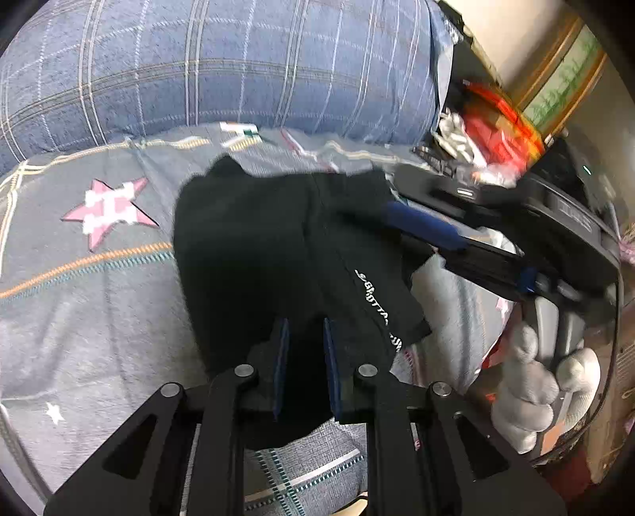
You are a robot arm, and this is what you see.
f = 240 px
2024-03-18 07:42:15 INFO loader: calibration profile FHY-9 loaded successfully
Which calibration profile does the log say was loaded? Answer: FHY-9
which one is more distant the point at [143, 371] or the point at [417, 164] Answer: the point at [417, 164]
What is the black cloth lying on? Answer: The black cloth is lying on grey-blue fabric decorated with stars and stitched lines.
From the camera, how far is the point at [142, 238] in inches? Answer: 6.8 in
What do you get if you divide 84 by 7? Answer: 84 divided by 7 is 12.
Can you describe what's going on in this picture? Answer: A gripper reaches toward a crumpled black cloth on patterned grey-blue fabric, while a gloved hand and another gripper-like device are visible at the right.
The point at [414, 357] and the blue plaid pillow at [222, 67]: how much farther off is the second one in inches? Answer: 1.4 in
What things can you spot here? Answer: Black cloth, patterned bedding, plaid pillow, black grippers, gloved hand, picture frame
